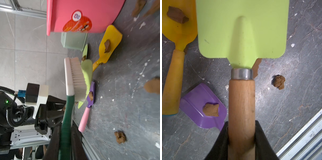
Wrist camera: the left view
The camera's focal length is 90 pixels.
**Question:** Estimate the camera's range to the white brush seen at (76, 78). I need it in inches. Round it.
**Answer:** 5 inches

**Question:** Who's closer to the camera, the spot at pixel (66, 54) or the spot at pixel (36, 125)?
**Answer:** the spot at pixel (36, 125)

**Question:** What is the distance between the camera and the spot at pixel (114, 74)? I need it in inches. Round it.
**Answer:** 10 inches

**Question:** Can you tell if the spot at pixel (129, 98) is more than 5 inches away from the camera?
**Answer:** yep

